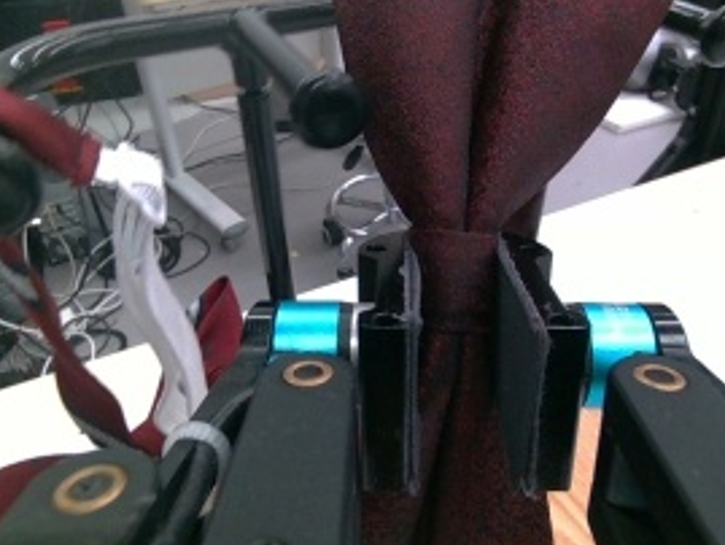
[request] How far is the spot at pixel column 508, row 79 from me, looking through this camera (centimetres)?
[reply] It's about 8.3 centimetres away.
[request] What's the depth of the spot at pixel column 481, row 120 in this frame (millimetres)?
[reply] 87 millimetres or so.
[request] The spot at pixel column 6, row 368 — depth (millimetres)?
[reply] Roughly 1214 millimetres.
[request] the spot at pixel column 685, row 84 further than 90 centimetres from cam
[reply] Yes.
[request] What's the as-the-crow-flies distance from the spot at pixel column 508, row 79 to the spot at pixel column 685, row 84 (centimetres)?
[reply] I'd say 228.8 centimetres.
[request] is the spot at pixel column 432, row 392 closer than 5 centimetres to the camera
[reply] No.
